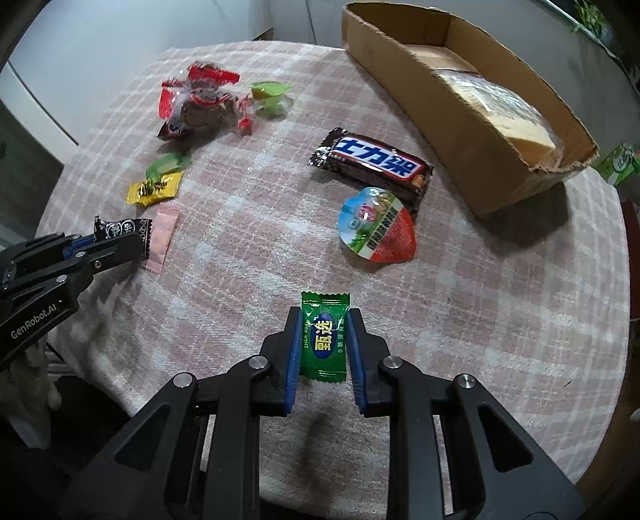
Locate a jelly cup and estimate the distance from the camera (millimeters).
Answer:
(376, 225), 127 millimeters

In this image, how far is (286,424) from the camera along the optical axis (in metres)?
0.111

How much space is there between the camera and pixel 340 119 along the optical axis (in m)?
0.176

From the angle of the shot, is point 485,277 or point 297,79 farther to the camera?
point 297,79

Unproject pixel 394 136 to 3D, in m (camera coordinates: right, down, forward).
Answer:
(0.056, -0.089, 0.170)

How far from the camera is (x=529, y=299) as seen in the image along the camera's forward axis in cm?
12.5

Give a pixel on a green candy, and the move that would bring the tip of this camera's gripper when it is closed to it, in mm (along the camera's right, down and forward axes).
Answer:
(324,340), offset (0, 6, -16)

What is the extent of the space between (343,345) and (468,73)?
0.321m

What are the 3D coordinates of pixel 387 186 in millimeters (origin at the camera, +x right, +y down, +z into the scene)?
(39, -40, 142)

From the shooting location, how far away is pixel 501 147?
92 millimetres

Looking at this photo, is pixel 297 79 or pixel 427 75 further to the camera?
pixel 297 79

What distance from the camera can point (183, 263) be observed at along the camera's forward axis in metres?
0.143

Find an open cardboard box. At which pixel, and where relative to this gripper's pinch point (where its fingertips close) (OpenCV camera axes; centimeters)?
(440, 100), offset (7.3, -13.1, -1.0)

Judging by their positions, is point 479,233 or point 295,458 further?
point 479,233

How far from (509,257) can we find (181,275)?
222mm

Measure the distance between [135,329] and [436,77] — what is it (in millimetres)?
254

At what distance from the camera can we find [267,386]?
7.0 centimetres

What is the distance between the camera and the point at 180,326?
0.130 m

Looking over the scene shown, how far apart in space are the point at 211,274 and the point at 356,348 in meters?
0.098

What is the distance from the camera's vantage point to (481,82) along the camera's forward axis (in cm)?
14.4
